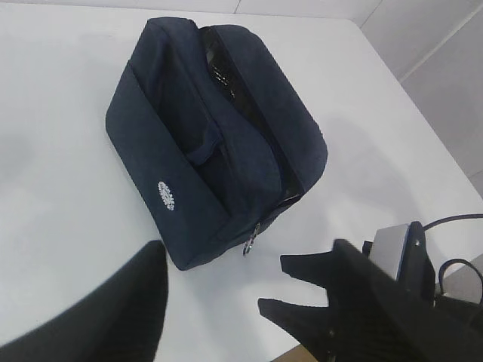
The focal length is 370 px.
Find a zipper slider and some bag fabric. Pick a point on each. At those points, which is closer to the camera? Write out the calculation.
Zipper slider: at (249, 244), depth ≈ 43.3 cm
Bag fabric: at (216, 139), depth ≈ 30.3 cm
Depths: 30.3 < 43.3
Answer: bag fabric
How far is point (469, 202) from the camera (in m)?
0.71
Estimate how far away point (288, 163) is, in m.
0.34
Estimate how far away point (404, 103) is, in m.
0.80
